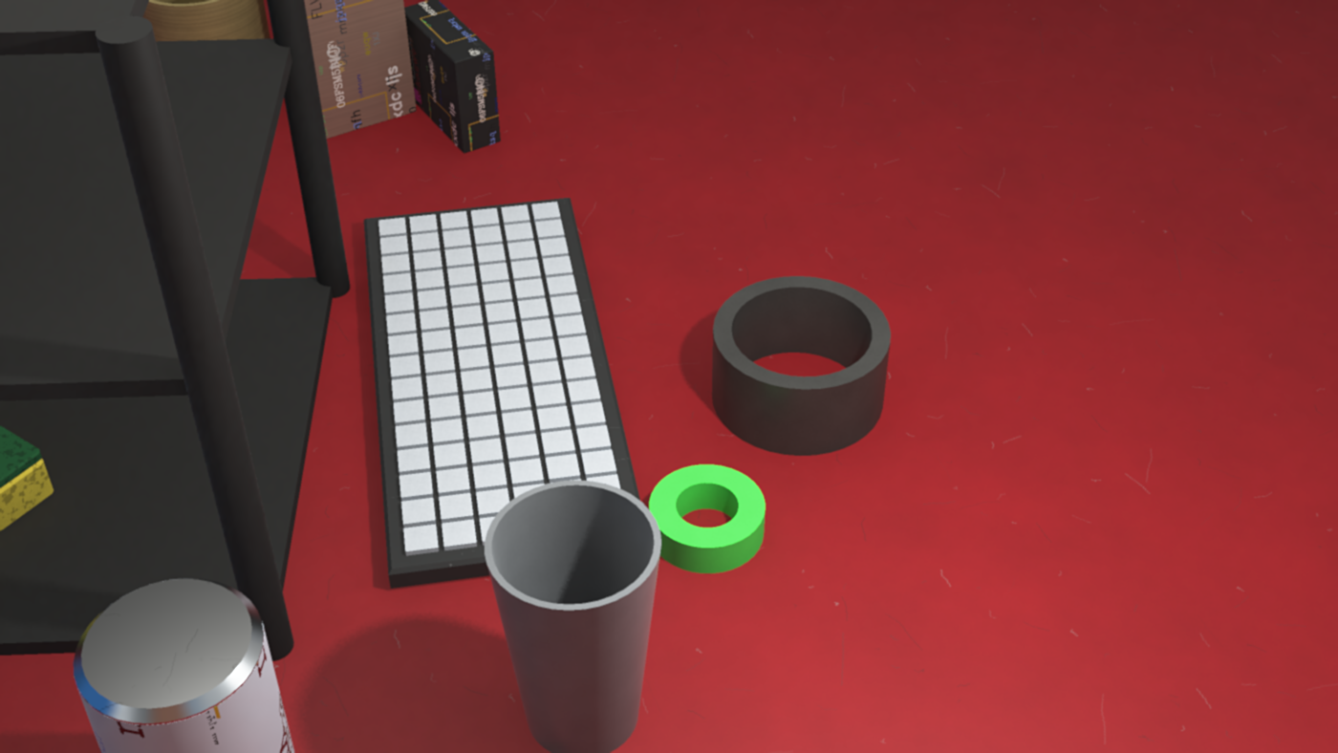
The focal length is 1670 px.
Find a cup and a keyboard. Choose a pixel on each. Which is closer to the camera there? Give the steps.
Cup: at (576, 643), depth ≈ 68.6 cm
Keyboard: at (483, 376), depth ≈ 92.3 cm
Compare the depths: 68.6 < 92.3
Closer: cup
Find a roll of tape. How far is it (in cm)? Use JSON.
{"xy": [711, 542], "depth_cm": 82.7}
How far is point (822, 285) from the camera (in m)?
0.934
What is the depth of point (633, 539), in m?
0.725
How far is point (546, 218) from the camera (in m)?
1.036
